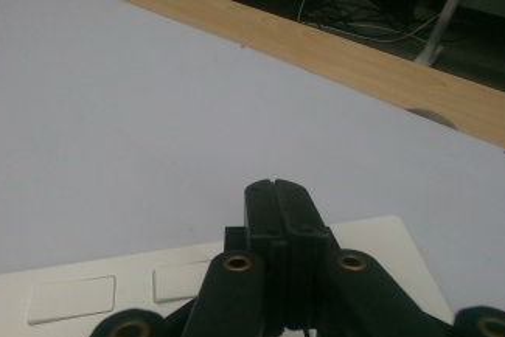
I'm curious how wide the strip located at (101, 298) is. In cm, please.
~1.4 cm
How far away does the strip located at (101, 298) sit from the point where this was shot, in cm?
~12.7 cm
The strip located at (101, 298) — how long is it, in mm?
~31 mm
